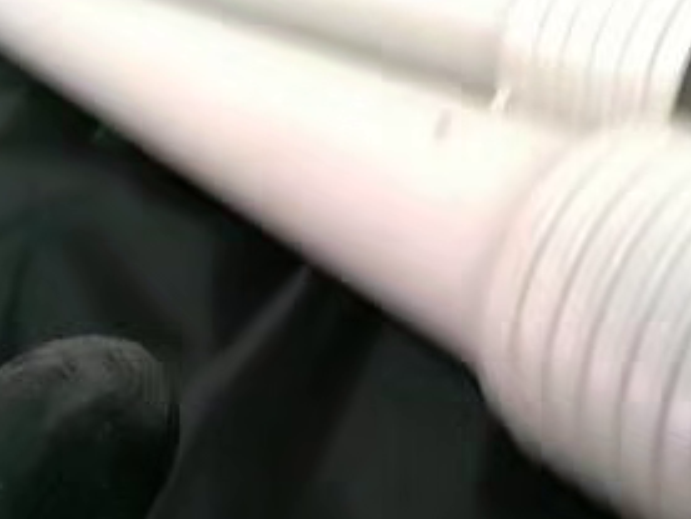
Q1. What's the camera depth reading for the spot at (607,183)?
A) 8.3 cm
B) 11.7 cm
A1. B

Q2. Depth reading at the spot at (13,487)?
A) 13.1 cm
B) 6.8 cm
A2. B

Q3. What's the length of the vector from the spot at (103,360) to the spot at (13,487)?
A) 2.4 cm
B) 0.6 cm
C) 1.2 cm
A3. A

Q4. Camera-to-spot at (125,455) range?
A) 8.6 cm
B) 5.1 cm
A4. A

